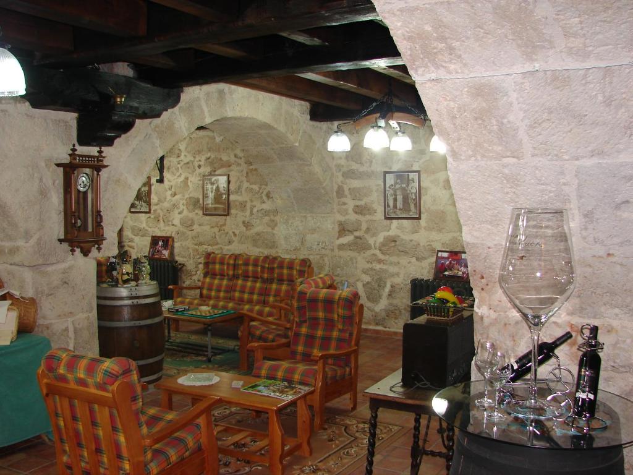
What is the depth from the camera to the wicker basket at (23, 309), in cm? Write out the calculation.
Edge pixels: (8, 293), (31, 333)
Physical size across the view ≈ 29.2 cm
Size in the image = √((31 − 8)² + (333 − 293)²) = 46 px
Focal length ≈ 620 px
Depth = focal length × physical size ÷ size in the image = 620 × 29.2 ÷ 46 = 393.6 cm
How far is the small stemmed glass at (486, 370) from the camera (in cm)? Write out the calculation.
Edge pixels: (486, 340), (482, 407)
Physical size across the view ≈ 18.3 cm
Size in the image = √((486 − 482)² + (407 − 340)²) = 67 px
Depth = focal length × physical size ÷ size in the image = 620 × 18.3 ÷ 67 = 169.3 cm
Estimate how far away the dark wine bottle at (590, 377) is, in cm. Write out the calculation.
Edge pixels: (593, 324), (583, 419)
Physical size across the view ≈ 22.2 cm
Size in the image = √((593 − 583)² + (419 − 324)²) = 96 px
Depth = focal length × physical size ÷ size in the image = 620 × 22.2 ÷ 96 = 143.4 cm
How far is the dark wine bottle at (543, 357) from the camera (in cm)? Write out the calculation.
Edge pixels: (508, 377), (572, 334)
Physical size across the view ≈ 20.2 cm
Size in the image = √((572 − 508)² + (377 − 334)²) = 77 px
Depth = focal length × physical size ÷ size in the image = 620 × 20.2 ÷ 77 = 162.6 cm
